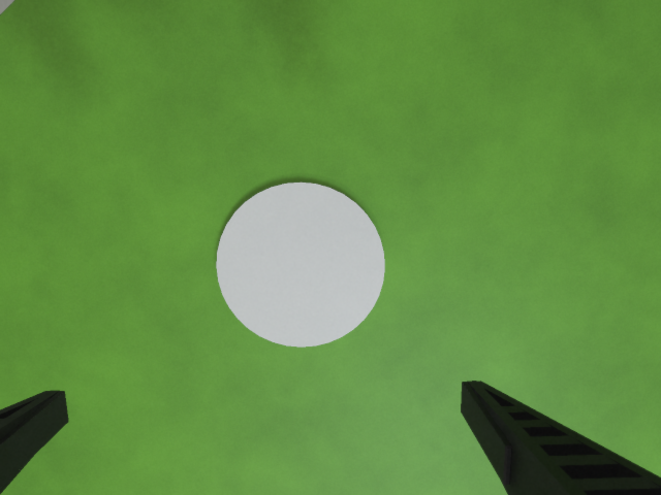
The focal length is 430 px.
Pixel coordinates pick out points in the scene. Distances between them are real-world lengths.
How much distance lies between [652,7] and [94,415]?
397 millimetres

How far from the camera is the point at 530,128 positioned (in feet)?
0.779

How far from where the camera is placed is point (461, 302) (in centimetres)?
25.4

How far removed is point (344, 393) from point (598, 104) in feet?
0.728

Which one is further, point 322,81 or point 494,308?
point 494,308

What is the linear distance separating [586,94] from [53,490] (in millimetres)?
403

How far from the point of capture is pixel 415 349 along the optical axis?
0.850ft

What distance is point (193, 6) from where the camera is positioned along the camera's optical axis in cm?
22.6

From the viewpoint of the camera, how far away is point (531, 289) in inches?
9.96

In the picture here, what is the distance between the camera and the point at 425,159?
24.0 centimetres

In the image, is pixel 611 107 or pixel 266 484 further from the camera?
pixel 266 484

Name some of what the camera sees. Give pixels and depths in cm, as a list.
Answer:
- coaster (301, 264): 24.6 cm

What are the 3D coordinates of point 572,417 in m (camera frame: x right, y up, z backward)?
(0.152, -0.107, -0.267)

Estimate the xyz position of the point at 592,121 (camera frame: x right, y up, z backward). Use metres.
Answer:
(0.146, 0.071, -0.237)

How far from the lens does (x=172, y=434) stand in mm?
268

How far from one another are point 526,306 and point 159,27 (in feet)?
0.856

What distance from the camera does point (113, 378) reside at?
0.859 ft
